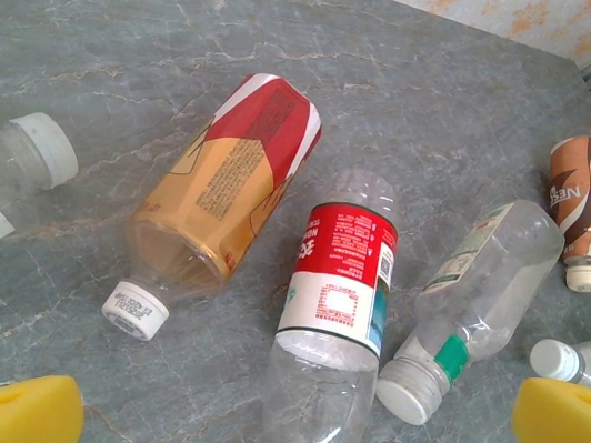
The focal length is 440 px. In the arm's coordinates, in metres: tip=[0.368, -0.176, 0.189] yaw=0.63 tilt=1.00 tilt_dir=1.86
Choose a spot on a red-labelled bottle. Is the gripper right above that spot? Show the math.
Red-labelled bottle: pixel (338, 285)
Spot straight below the gripper: (149, 431)
Offset right in the image ≈ 0.086 m
Offset up in the image ≈ 0.077 m
Image right, in the arm's axes = (cos(yaw), sin(yaw)) = (cos(0.63), sin(0.63)) = (0.808, 0.589)
Image up, in the arm's axes = (-sin(yaw), cos(yaw)) = (-0.589, 0.808)
Move = offset right * image right + offset up * image up = 0.086 * (0.808, 0.589) + 0.077 * (-0.589, 0.808) = (0.024, 0.113) m
Goal = tip + move = (0.368, -0.176) + (0.024, 0.113) = (0.392, -0.063) m
Length of the move = sqrt(0.024^2 + 0.113^2) = 0.116 m
Lined up (within 0.02 m)? 0.116 >= 0.02, so no
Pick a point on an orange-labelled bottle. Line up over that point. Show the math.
Orange-labelled bottle: pixel (224, 179)
Spot straight below the gripper: (149, 431)
Offset right in the image ≈ 0.012 m
Offset up in the image ≈ 0.125 m
Image right, in the arm's axes = (cos(yaw), sin(yaw)) = (cos(0.63), sin(0.63)) = (0.808, 0.589)
Image up, in the arm's axes = (-sin(yaw), cos(yaw)) = (-0.589, 0.808)
Move = offset right * image right + offset up * image up = 0.012 * (0.808, 0.589) + 0.125 * (-0.589, 0.808) = (-0.064, 0.108) m
Goal = tip + move = (0.368, -0.176) + (-0.064, 0.108) = (0.304, -0.068) m
Length of the move = sqrt((-0.064)^2 + 0.108^2) = 0.126 m
Lined up before the move (within 0.02 m)? 0.126 >= 0.02, so no
